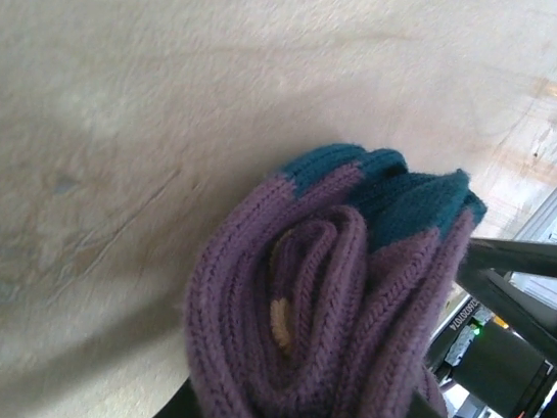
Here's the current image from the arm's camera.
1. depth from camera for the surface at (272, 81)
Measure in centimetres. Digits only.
8.0
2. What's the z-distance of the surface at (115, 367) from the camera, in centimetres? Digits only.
8.6
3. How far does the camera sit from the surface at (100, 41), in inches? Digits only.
2.2
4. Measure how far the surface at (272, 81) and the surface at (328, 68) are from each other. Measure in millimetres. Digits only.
17
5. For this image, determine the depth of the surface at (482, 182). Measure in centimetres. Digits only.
21.2
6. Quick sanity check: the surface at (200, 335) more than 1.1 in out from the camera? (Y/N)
Y
